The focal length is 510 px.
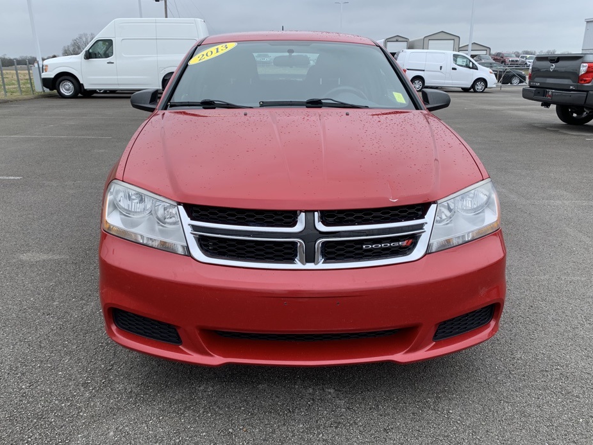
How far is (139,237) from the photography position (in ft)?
6.39

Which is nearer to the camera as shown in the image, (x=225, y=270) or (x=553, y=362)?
(x=225, y=270)

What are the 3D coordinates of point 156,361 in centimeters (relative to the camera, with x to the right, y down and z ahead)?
(-65, 64, 235)

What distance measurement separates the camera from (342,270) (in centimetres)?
183

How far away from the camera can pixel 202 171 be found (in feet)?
6.67

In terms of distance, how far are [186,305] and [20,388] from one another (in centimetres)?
91

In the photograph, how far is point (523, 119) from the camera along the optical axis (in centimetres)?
1258

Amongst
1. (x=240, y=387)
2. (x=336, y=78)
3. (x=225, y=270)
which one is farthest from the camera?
(x=336, y=78)

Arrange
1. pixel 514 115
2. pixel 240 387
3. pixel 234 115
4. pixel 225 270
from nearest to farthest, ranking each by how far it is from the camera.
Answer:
1. pixel 225 270
2. pixel 240 387
3. pixel 234 115
4. pixel 514 115

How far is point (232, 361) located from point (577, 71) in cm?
958

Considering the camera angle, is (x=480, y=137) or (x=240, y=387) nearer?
(x=240, y=387)

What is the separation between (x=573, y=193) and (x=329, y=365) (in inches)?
183

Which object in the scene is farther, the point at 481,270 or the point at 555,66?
the point at 555,66

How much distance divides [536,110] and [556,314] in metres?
14.1

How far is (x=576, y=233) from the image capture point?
4221 mm

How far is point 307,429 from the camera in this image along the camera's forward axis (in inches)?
76.3

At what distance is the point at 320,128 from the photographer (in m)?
2.48

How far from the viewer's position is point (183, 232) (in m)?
1.89

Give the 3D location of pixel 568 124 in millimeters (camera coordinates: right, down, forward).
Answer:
(6046, -2163, 11488)

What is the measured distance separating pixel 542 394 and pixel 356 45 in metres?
2.51

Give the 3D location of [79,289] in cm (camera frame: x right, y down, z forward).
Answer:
(-131, 40, 306)

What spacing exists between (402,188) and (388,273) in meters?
0.35

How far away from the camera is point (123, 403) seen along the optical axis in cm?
205
